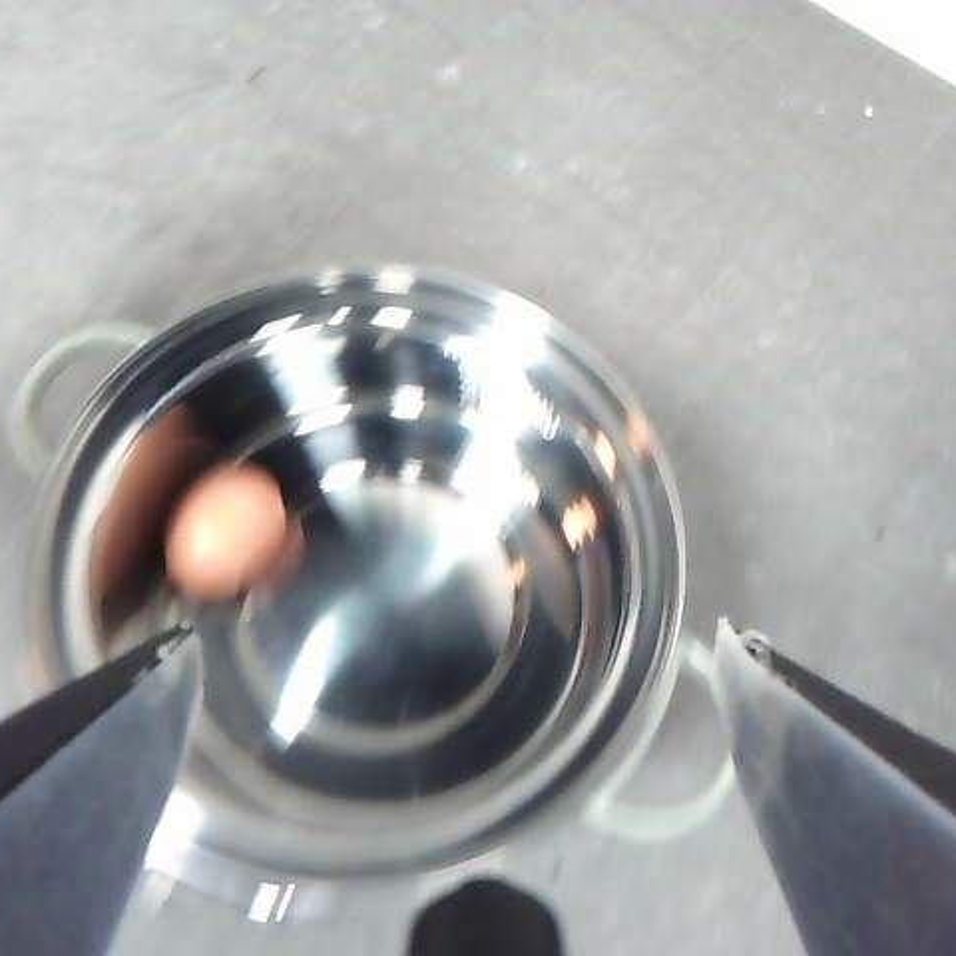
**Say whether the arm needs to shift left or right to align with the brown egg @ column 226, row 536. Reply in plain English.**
To line up with the brown egg @ column 226, row 536, the gripper must shift left.

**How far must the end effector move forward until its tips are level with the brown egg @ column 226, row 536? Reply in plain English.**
The forward distance from the fingertips along the tool axis to the brown egg @ column 226, row 536 is 22.0 centimeters.

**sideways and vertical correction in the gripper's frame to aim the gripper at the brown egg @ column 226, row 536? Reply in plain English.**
The alignment correction needed for the brown egg @ column 226, row 536 in the gripper's frame is 10.1 centimeters to the left and 8.5 centimeters down.

